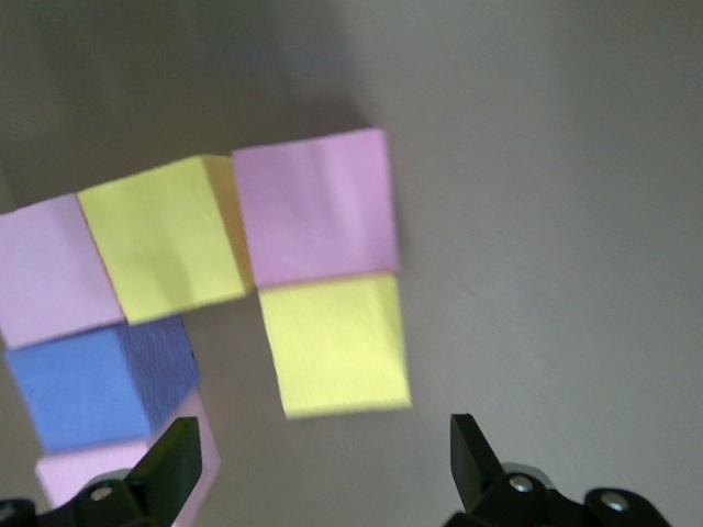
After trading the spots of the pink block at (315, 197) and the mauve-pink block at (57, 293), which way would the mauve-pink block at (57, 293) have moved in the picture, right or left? right
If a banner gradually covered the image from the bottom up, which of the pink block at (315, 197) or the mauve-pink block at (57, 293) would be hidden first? the mauve-pink block
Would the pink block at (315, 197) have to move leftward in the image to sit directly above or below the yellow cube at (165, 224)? yes
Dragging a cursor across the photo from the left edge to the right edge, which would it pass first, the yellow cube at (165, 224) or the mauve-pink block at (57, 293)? the mauve-pink block
